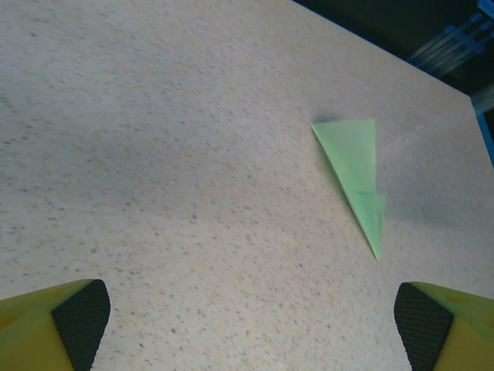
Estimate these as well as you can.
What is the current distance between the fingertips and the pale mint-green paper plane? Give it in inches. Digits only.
14.2
